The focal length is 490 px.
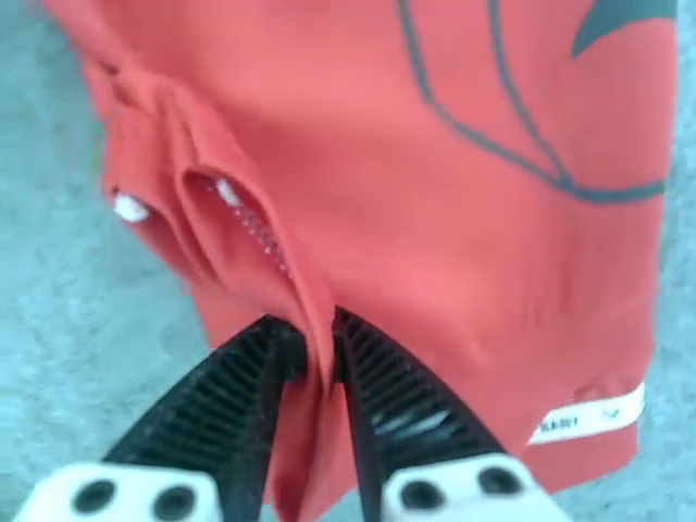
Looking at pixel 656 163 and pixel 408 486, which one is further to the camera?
pixel 656 163

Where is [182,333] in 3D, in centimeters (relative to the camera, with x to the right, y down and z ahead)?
(-6.0, 2.5, 16.9)

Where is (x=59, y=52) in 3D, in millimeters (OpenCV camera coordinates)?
(-78, -55, 129)

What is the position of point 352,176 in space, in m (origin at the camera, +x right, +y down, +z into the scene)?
(-0.001, -0.023, 0.135)

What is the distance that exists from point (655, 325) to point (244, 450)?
5.45 inches

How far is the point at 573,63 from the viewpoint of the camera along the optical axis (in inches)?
4.79

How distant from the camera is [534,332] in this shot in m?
0.153

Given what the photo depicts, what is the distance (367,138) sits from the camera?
130 millimetres

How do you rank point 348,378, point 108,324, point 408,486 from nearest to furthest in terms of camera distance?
1. point 408,486
2. point 348,378
3. point 108,324

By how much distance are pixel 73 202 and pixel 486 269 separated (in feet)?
0.412

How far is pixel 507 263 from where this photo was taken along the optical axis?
0.146 metres

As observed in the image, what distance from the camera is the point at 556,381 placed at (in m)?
0.158

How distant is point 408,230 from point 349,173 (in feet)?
0.077

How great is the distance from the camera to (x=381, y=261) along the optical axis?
14.4cm

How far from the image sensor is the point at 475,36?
4.75 inches

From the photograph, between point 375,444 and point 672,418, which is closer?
point 375,444

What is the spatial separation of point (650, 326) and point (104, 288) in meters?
0.175

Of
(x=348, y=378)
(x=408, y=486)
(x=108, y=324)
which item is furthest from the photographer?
(x=108, y=324)

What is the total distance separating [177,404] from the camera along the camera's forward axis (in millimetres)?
93

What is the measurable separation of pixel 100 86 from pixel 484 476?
0.416 feet

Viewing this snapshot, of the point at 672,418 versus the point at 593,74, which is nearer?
the point at 593,74

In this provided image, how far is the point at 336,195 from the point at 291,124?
0.023m

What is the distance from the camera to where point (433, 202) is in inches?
5.44
